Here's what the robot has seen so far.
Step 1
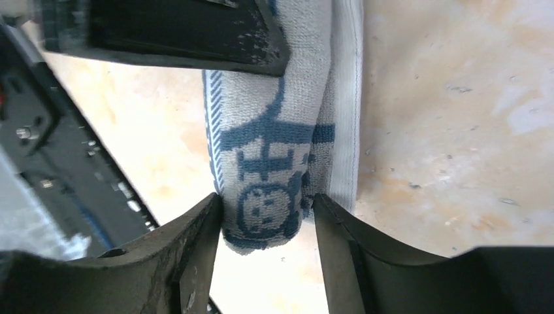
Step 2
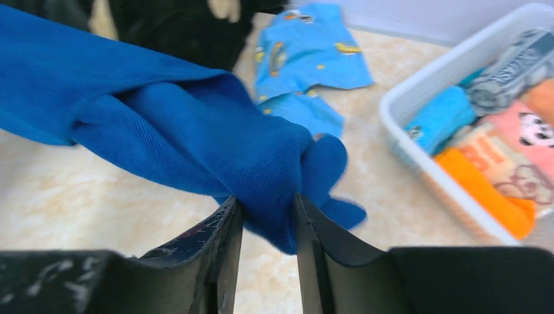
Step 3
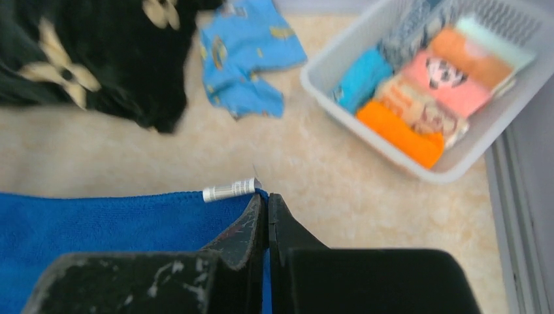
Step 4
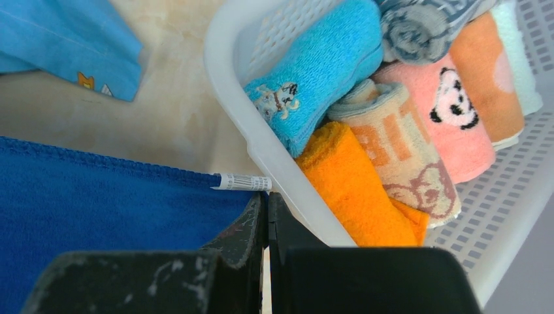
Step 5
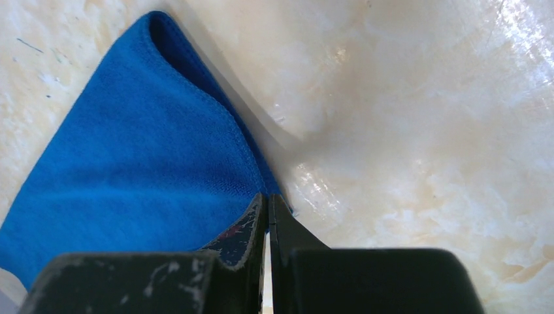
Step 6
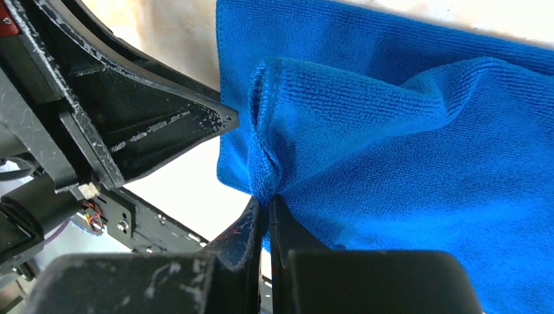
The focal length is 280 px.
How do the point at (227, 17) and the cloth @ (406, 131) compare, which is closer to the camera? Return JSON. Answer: {"value": "cloth @ (406, 131)"}
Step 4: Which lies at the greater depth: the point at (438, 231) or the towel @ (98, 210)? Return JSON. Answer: {"value": "point at (438, 231)"}
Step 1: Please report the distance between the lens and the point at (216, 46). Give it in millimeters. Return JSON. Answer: {"value_mm": 100}
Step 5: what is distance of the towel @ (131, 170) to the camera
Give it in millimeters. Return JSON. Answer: {"value_mm": 226}
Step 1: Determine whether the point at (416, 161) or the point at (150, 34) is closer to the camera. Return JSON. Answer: {"value": "point at (150, 34)"}
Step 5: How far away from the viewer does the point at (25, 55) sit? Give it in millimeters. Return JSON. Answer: {"value_mm": 214}
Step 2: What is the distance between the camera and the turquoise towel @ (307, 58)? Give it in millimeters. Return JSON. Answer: {"value_mm": 514}
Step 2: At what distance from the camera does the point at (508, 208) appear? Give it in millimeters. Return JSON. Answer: {"value_mm": 343}
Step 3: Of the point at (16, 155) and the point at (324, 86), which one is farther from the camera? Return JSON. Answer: {"value": "point at (16, 155)"}
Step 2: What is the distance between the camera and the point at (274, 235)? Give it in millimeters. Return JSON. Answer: {"value_mm": 146}
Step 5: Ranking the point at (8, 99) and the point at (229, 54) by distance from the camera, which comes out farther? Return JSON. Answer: {"value": "point at (8, 99)"}
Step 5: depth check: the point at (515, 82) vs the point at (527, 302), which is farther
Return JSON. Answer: {"value": "point at (527, 302)"}
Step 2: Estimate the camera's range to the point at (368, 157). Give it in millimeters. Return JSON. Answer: {"value_mm": 449}
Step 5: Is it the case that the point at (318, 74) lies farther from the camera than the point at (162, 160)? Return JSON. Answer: {"value": false}
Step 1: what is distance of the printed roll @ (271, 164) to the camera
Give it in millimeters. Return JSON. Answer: {"value_mm": 126}
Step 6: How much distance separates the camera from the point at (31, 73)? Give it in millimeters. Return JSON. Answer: {"value_mm": 112}
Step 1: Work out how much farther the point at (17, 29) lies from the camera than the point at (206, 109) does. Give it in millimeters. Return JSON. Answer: {"value_mm": 104}
